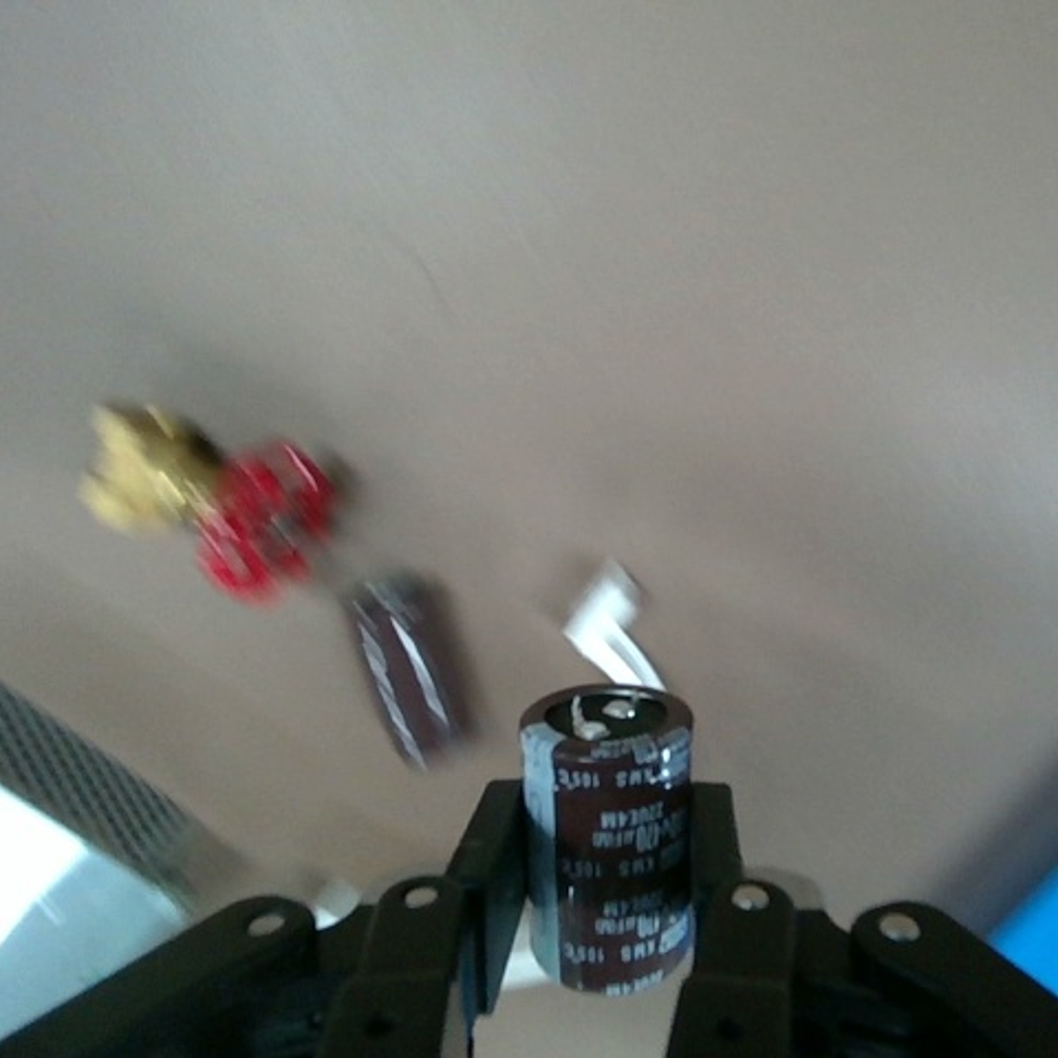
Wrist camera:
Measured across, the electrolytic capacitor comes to 2.7cm.
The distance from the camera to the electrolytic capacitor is 13.8cm.
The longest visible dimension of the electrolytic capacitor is 5.2cm.
